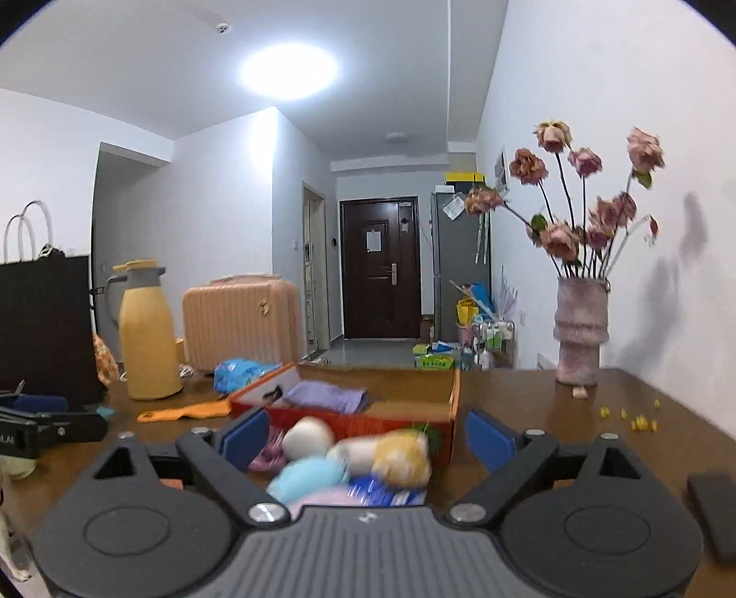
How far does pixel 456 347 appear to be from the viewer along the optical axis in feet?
10.18

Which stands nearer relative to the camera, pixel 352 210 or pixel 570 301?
pixel 570 301

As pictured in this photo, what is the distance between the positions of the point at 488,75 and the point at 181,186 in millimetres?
3168

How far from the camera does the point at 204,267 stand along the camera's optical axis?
3.11 metres

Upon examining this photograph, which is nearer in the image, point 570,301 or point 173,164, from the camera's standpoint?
point 570,301

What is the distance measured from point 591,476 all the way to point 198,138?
13.331 ft

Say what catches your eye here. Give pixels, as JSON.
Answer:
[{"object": "dark phone", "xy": [713, 511]}]

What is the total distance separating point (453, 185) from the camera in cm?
314.4

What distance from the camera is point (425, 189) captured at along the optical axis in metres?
4.71

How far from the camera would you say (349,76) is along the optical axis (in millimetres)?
2364

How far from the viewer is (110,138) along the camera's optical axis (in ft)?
7.11

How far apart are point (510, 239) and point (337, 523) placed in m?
2.52

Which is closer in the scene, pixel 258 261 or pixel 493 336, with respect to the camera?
pixel 493 336

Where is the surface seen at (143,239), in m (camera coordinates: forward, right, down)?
(3.219, -2.604, -1.074)

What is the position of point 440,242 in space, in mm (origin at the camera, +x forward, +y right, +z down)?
(3178, 685, -866)

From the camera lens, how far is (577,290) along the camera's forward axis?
2.058ft

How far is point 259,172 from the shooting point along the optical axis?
2.88 meters

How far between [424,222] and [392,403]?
4588 millimetres
